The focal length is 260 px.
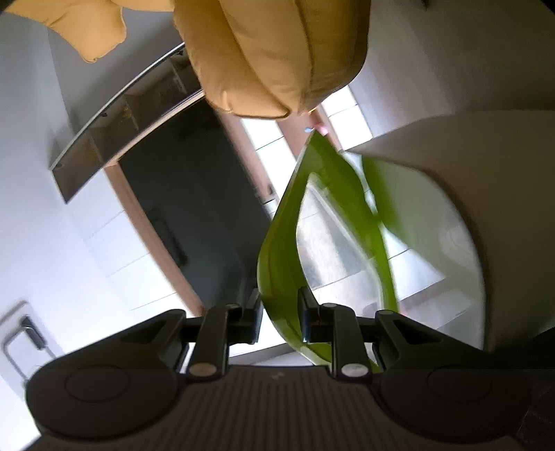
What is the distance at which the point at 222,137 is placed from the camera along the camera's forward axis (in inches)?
71.51

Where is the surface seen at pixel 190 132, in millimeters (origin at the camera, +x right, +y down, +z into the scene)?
(-682, -794, 1810)

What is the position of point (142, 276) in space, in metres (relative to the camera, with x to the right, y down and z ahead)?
(-1.309, 0.383, 2.245)

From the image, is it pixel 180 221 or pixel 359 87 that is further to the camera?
pixel 180 221

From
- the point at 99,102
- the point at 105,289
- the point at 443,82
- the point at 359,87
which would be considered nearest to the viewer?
the point at 443,82

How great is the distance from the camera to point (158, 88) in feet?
5.595

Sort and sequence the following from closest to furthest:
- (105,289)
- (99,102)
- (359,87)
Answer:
(359,87) < (99,102) < (105,289)

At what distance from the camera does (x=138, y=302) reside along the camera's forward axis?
2.378 meters

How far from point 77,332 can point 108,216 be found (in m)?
1.351

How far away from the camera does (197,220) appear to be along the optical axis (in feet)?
6.867

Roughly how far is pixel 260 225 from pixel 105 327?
2.087 metres

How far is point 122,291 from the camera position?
2.362 meters

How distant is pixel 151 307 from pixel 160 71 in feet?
7.229

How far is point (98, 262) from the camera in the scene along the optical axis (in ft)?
7.432

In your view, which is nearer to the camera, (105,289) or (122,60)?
(122,60)

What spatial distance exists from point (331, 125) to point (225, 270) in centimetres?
147.7

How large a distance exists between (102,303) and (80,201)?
3.677 feet

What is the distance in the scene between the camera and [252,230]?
209.3cm

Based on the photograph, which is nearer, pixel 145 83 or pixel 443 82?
pixel 443 82

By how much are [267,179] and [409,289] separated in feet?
4.952

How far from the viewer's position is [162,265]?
7.219 feet

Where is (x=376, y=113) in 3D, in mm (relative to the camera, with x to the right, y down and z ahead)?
(559, -705, 1309)

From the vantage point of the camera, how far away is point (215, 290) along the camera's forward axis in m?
2.346
